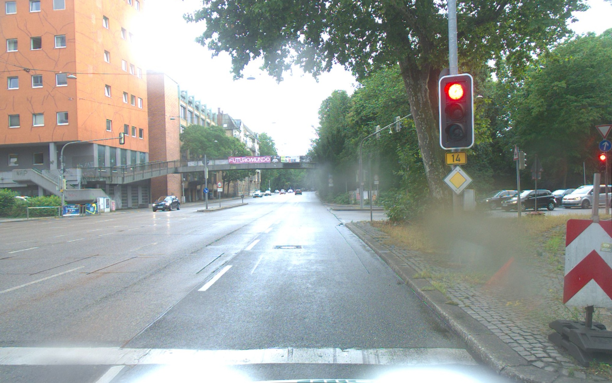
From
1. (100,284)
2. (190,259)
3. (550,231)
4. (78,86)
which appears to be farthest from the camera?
(78,86)

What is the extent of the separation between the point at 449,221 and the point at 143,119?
58.4m

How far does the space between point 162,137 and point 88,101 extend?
2046 cm

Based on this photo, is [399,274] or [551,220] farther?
[551,220]

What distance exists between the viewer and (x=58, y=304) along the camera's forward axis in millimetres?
7129

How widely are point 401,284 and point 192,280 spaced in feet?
12.0

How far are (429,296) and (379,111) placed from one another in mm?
48382

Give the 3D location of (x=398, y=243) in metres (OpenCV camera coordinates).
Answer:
(2.30, 1.37, 13.52)

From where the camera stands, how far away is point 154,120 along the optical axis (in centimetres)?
7761

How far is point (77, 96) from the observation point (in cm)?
5525

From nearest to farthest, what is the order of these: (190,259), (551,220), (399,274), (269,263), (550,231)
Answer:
(399,274) < (269,263) < (190,259) < (550,231) < (551,220)

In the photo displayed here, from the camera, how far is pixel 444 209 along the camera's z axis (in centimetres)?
2194

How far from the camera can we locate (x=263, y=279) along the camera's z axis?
30.0 feet

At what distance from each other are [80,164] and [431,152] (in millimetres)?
47896

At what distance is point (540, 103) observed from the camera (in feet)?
183

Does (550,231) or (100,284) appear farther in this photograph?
(550,231)

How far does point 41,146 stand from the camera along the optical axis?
58.4 metres

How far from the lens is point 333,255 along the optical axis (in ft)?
40.6

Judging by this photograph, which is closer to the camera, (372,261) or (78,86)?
(372,261)

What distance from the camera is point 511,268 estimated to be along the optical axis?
919 cm

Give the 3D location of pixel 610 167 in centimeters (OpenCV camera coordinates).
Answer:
(3622, -243, 6220)

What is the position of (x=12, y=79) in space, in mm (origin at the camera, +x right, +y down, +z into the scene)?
(-32744, -11363, 56480)

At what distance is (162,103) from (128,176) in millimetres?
21757
